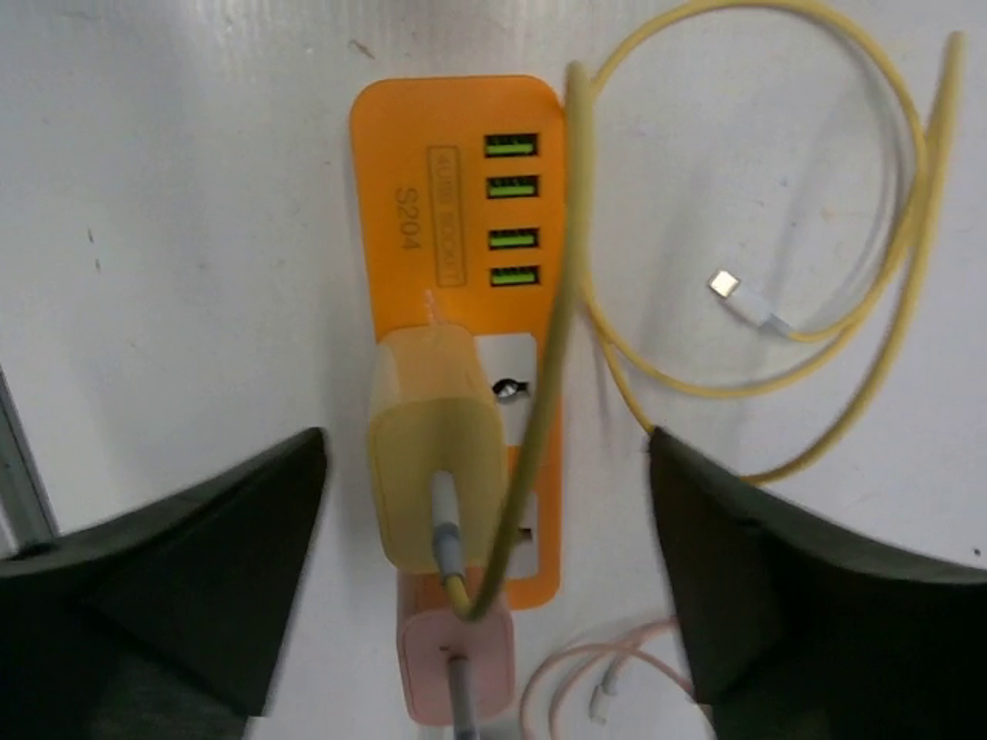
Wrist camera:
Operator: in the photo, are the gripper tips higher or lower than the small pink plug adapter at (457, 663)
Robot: higher
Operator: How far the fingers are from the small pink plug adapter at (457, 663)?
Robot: 5.4cm
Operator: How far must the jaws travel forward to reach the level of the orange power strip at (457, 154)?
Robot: 4.6cm
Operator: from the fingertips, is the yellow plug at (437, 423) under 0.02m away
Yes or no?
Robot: no
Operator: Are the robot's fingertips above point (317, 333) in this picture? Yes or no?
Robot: no
